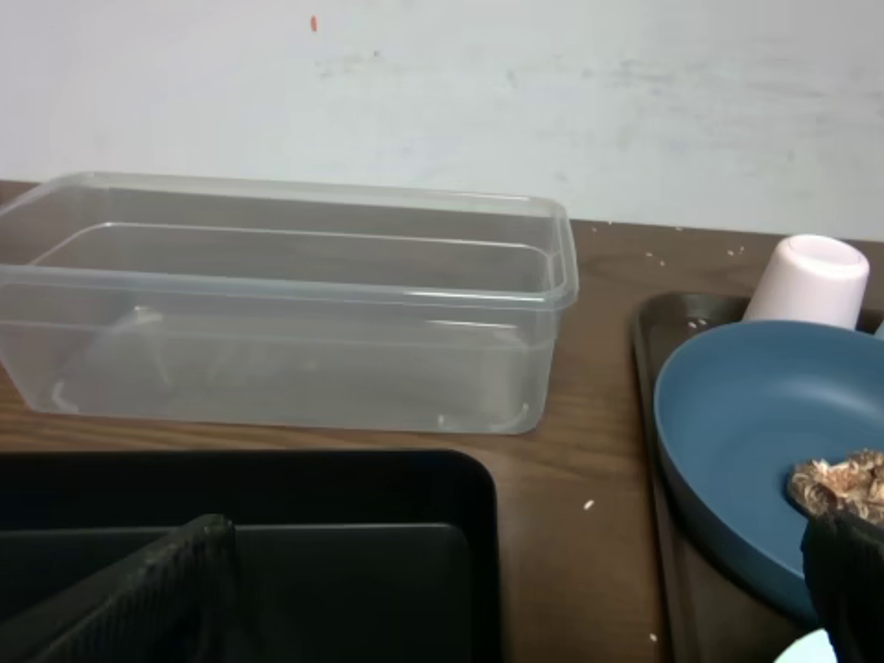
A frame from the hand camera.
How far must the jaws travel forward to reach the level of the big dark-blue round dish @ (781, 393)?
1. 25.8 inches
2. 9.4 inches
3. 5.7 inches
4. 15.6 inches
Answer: 2
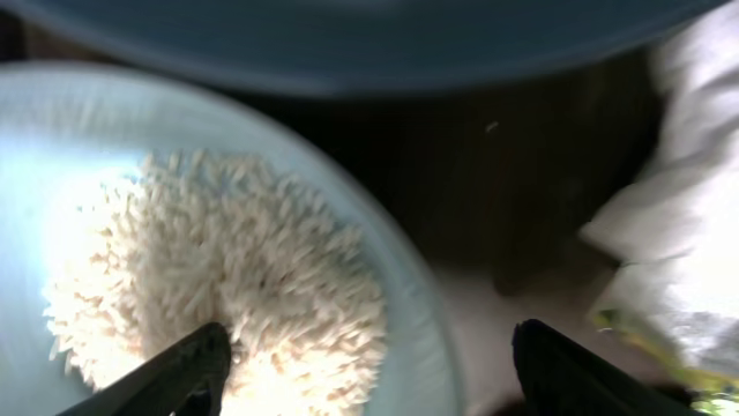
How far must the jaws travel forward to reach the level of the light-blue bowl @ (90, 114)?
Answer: 0.6 inches
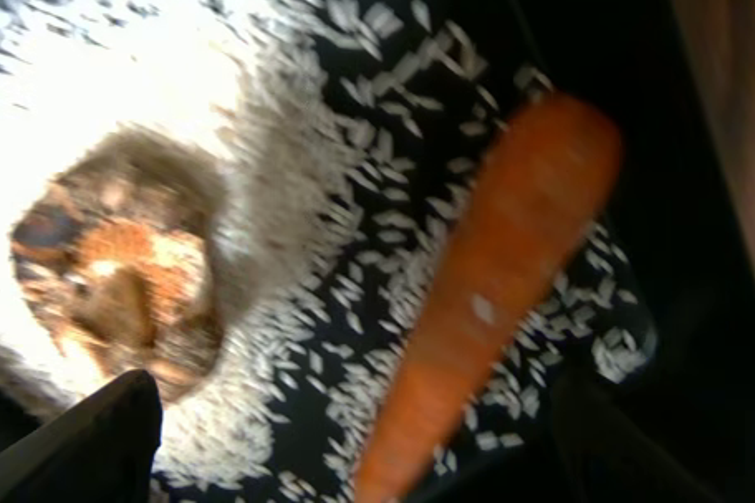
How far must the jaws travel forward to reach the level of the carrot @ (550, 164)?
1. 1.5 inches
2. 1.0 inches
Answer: 1
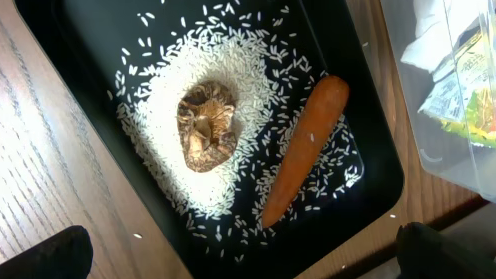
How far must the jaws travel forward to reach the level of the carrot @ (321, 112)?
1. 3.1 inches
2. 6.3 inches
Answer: 2
